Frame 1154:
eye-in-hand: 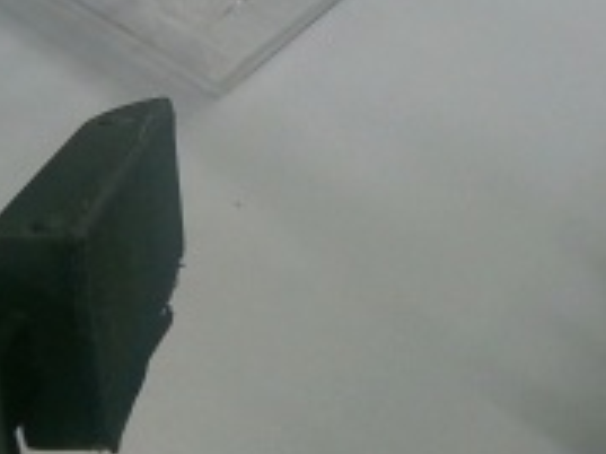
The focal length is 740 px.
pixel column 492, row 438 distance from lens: 18.6 cm
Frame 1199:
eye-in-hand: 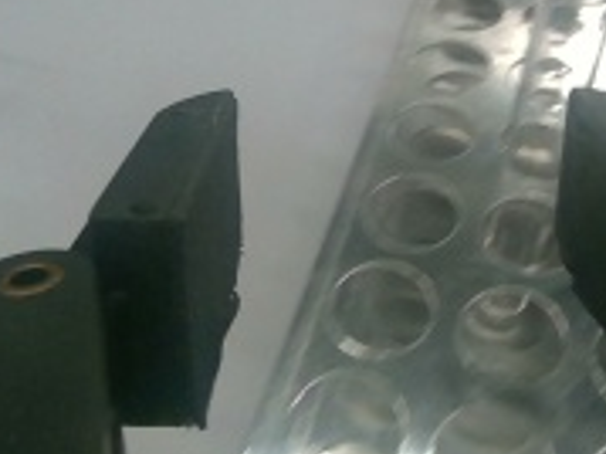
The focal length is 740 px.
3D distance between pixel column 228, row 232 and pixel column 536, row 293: 6.8 cm
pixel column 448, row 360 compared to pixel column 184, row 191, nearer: pixel column 184, row 191
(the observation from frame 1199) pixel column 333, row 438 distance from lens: 12.3 cm
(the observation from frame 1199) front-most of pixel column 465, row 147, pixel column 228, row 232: pixel column 228, row 232
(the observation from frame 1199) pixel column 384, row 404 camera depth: 12.5 cm
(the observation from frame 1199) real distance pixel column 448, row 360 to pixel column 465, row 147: 5.1 cm
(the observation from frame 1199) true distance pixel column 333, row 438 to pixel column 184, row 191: 6.0 cm
